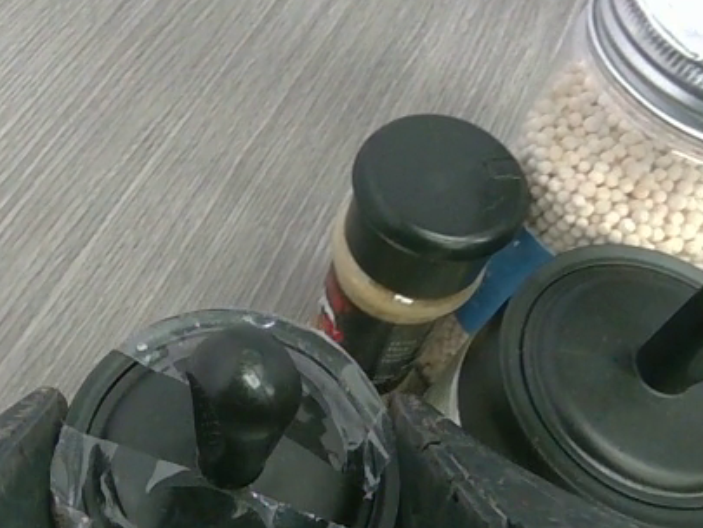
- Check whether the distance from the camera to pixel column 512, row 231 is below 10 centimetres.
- No
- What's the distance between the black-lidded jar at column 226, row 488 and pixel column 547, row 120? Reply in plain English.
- The vector from the black-lidded jar at column 226, row 488 to pixel column 547, row 120 has a length of 11 centimetres.
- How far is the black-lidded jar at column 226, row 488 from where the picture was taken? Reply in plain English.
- Looking through the camera, the black-lidded jar at column 226, row 488 is about 12 centimetres away.
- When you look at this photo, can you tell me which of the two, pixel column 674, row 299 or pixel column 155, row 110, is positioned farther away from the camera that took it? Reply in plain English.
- Of pixel column 674, row 299 and pixel column 155, row 110, the more distant from the viewpoint is pixel column 155, row 110.
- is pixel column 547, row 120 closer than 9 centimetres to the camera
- No
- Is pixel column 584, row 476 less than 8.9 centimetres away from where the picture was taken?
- No
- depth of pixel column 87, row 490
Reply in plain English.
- Pixel column 87, row 490 appears at a camera distance of 12 centimetres.
